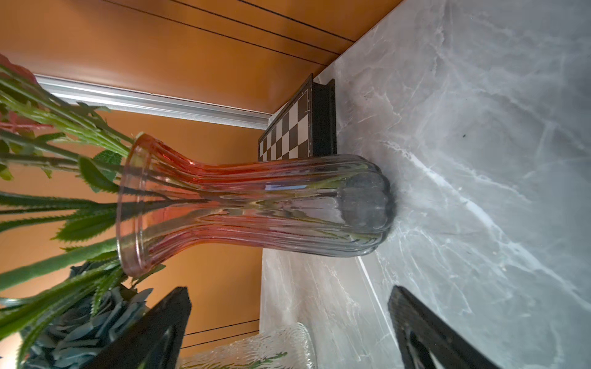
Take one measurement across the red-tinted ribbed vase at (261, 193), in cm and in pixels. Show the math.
True size: about 21.2 cm
Edges: (118, 207), (389, 182)
Apparent size = sqrt((389 - 118)^2 + (207 - 182)^2) = 272 px
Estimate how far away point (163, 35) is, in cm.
31.9
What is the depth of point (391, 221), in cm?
20.2
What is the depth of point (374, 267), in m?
0.222
